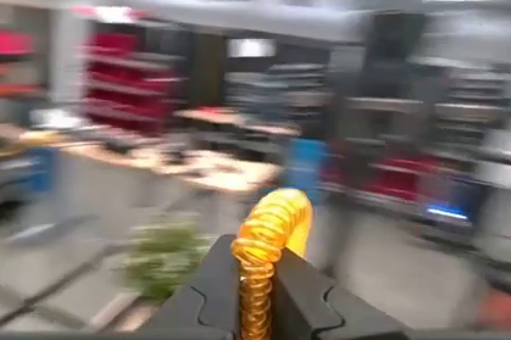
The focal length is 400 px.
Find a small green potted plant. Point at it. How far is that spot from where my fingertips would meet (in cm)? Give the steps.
Where the fingertips would meet: pixel (249, 256), depth ≈ 11.0 cm
Small green potted plant: pixel (162, 261), depth ≈ 70.3 cm
Forward = object depth - fingertip depth = 70.3 - 11.0 = 59.3 cm
Right of the fingertips ≈ -9.9 cm
Down from the fingertips ≈ 11.2 cm
Total distance = √(forward² + right² + down²) = √(59.3² + (-9.9)² + 11.2²) = 61.2 cm
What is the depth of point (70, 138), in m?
2.532
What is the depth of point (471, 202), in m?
3.675
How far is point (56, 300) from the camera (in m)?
2.210
